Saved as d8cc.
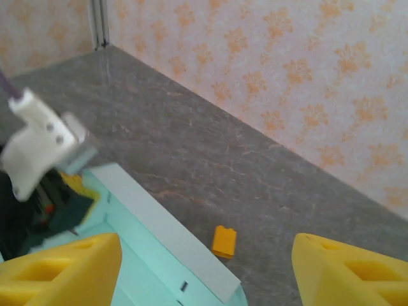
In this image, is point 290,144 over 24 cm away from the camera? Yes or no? yes
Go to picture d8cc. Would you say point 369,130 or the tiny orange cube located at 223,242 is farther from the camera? point 369,130
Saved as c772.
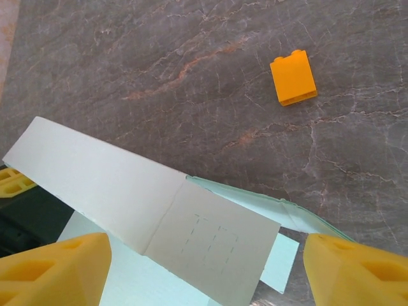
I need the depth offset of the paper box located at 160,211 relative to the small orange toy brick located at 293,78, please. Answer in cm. approximately -10.7 cm
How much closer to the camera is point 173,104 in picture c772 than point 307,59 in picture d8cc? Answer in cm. 15.8 cm
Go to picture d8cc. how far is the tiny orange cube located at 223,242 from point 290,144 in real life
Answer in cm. approximately 29.4 cm
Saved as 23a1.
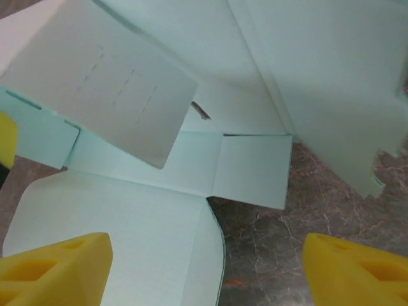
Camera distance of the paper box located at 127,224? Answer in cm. approximately 16.5 cm
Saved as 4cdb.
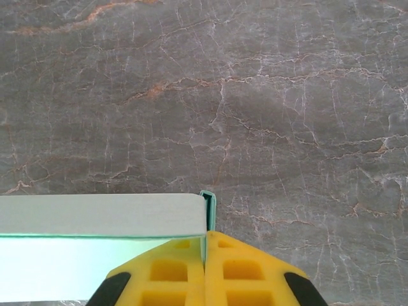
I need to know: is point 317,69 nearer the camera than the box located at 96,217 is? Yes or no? no
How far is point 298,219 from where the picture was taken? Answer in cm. approximately 19.2 cm
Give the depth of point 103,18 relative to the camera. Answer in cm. approximately 25.3 cm
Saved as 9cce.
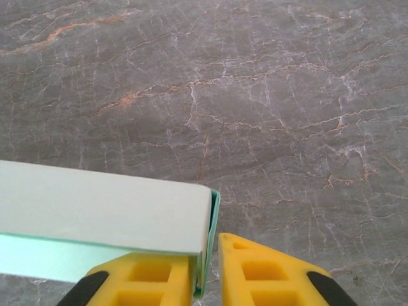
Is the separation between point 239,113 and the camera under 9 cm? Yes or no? no
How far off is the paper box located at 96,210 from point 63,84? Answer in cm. approximately 20.1 cm
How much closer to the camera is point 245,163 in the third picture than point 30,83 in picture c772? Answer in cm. 32.7 cm
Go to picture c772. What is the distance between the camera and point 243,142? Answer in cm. approximately 24.8 cm
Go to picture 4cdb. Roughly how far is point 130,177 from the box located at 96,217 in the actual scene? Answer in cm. approximately 13.9 cm
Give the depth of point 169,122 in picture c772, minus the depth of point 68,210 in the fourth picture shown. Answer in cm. 21.1 cm
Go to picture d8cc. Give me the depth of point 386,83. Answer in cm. approximately 39.9 cm
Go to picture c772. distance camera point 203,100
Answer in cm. approximately 27.5 cm
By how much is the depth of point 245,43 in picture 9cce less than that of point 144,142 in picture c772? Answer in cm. 5.8 cm
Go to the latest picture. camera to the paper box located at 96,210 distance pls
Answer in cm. approximately 8.4 cm
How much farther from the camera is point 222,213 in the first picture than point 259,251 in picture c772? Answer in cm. 33.0 cm
